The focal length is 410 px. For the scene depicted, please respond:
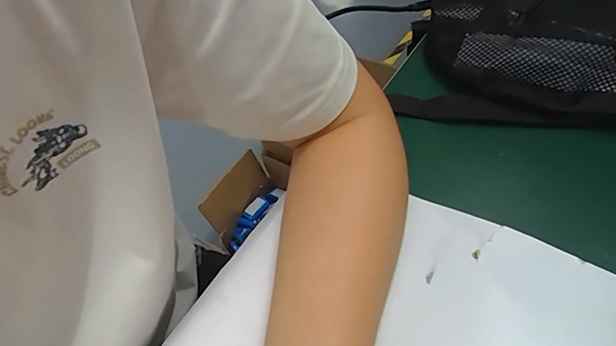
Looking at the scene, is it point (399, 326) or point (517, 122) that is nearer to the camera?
point (399, 326)

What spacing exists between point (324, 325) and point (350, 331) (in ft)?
0.047

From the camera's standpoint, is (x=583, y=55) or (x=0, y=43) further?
(x=583, y=55)

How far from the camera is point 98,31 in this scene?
185 mm

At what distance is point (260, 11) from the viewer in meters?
0.226

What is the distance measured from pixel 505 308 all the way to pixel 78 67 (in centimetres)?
27.4

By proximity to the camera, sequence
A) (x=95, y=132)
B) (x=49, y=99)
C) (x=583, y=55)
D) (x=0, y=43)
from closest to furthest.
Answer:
(x=0, y=43), (x=49, y=99), (x=95, y=132), (x=583, y=55)

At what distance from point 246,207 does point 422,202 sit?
807 millimetres

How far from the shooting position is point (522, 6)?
1.219 ft

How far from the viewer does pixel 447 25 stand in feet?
1.409

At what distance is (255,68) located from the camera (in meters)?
0.233

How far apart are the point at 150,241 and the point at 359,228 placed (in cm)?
12.0

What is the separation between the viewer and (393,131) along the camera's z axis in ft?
0.945

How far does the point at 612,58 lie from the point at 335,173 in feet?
0.894

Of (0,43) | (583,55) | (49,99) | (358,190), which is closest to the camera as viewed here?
(0,43)

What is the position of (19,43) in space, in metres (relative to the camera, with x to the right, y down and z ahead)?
(-0.107, -0.048, 0.172)

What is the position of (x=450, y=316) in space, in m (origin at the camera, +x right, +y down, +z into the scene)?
(0.100, 0.101, 0.278)

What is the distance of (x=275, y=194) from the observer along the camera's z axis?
112.3 cm

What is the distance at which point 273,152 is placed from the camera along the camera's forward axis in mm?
1030

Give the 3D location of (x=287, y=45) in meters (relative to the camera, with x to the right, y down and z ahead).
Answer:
(-0.010, -0.070, 0.236)

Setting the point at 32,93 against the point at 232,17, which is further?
the point at 232,17

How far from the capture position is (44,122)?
19.6 centimetres

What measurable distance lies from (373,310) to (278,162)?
2.798ft
